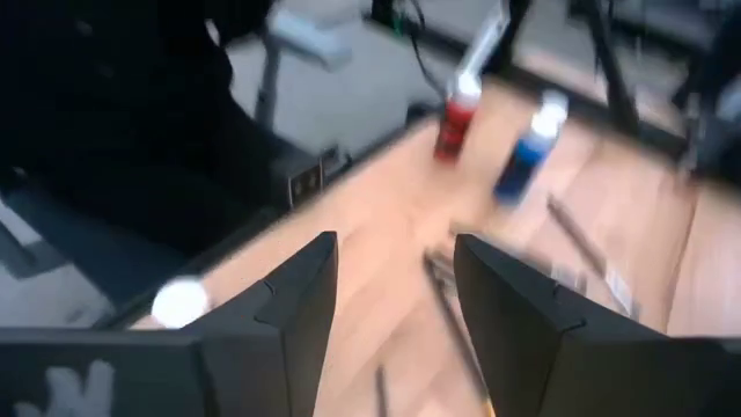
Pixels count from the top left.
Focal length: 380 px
* **required jaw opening for the small blue bottle at (536, 143):** 3.1 cm.
* **the small blue bottle at (536, 143) overall length:** 10.9 cm.
* **camera depth of the red bottle at (464, 96):** 39.9 cm.
